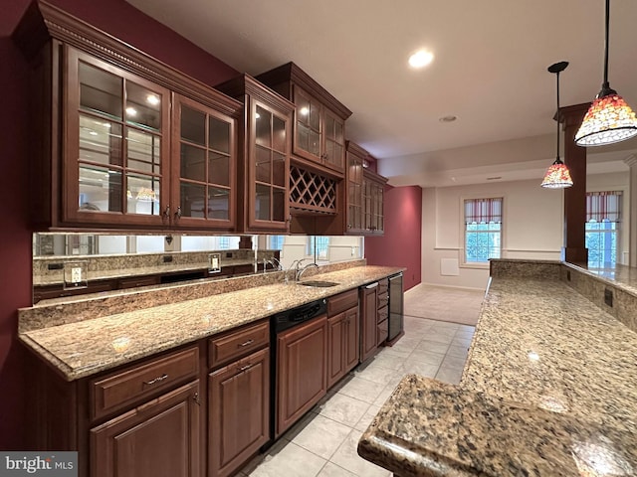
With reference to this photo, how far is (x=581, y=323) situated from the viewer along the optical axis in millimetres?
1412

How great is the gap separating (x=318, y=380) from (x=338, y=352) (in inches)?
14.0

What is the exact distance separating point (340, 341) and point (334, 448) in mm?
794

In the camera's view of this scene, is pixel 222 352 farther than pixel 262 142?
No

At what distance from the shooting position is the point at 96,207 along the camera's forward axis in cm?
131

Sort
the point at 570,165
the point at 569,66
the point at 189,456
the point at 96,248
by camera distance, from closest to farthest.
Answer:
the point at 189,456, the point at 96,248, the point at 569,66, the point at 570,165

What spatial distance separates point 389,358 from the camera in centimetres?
320

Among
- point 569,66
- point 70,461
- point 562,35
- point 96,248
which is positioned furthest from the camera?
point 569,66

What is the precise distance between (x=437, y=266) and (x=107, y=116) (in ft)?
24.6

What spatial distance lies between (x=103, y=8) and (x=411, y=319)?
501 centimetres

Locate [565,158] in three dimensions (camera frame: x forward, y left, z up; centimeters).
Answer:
(303, -269, 87)

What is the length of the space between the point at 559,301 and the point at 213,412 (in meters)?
2.28

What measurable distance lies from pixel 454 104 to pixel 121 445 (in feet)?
12.0

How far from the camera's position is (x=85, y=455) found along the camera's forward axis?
0.99 m

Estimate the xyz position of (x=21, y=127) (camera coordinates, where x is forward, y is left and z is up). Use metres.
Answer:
(1.33, 1.42, 0.53)

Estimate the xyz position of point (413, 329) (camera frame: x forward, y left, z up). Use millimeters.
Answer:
(4207, -1439, -1379)

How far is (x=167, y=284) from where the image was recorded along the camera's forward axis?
1.84 m

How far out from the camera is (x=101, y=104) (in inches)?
52.8

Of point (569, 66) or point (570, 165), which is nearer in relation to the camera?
point (569, 66)

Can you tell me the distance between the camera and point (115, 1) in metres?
1.64

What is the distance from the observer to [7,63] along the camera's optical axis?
4.21 feet

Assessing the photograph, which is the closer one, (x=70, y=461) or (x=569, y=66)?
(x=70, y=461)

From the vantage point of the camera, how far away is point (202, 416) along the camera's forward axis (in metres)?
1.34
